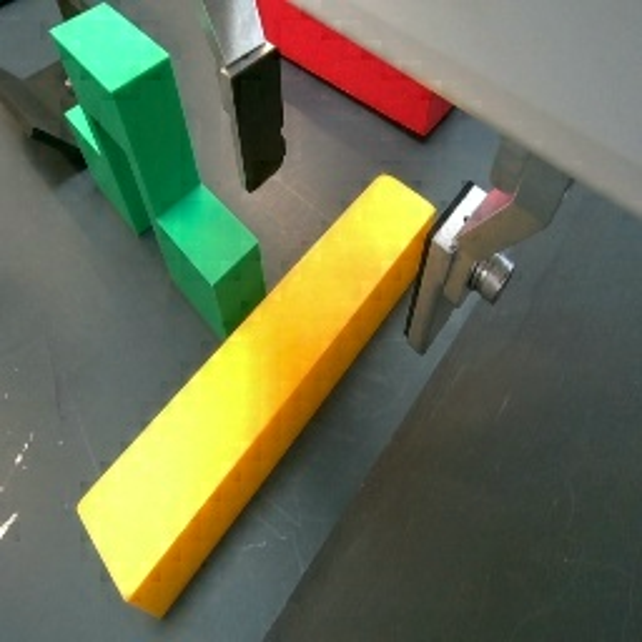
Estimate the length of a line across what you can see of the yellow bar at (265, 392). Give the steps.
Actual size ≈ 5.0 cm
Endpoints: (215, 355), (305, 422)
Size in the image = √((305 − 215)² + (422 − 355)²) = 112 px
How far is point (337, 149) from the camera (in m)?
0.302
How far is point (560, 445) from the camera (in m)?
0.126
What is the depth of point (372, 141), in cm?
30.5
